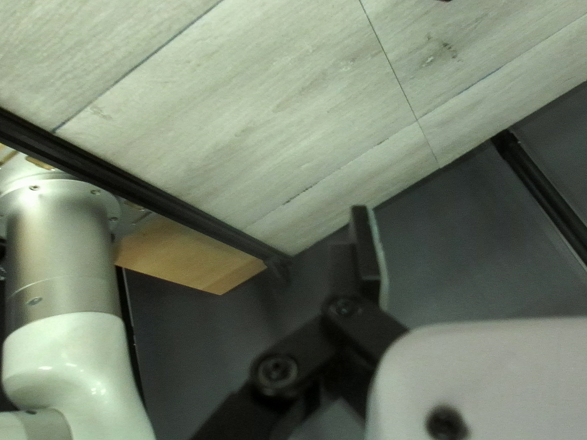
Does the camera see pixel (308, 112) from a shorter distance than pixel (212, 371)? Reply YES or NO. YES
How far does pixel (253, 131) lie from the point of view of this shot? 511 mm
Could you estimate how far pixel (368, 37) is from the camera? 451 mm
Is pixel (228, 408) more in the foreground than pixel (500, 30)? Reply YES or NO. YES
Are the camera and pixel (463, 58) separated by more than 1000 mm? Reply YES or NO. NO
